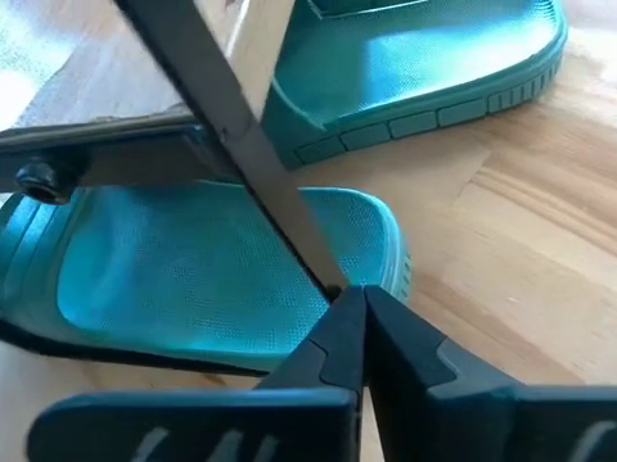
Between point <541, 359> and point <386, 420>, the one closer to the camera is point <386, 420>.
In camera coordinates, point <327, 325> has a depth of 8.0 cm.
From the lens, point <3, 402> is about 23.8 cm away.
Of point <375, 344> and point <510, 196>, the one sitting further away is point <510, 196>.
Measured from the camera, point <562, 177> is 19.2 cm away.
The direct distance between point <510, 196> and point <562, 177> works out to 2.5 cm.
